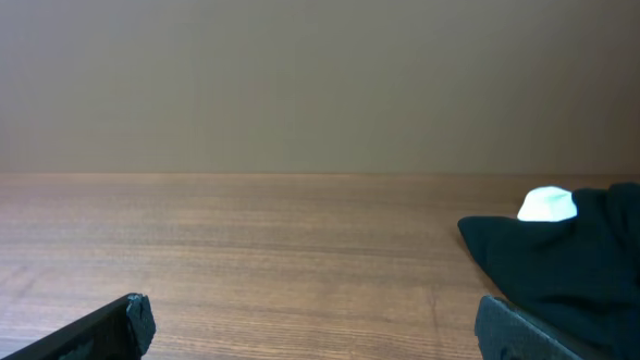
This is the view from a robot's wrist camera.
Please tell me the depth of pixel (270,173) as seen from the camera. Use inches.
25.5
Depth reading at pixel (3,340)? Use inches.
12.6
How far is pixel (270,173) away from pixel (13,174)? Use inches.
20.8
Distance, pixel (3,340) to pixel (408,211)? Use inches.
18.5
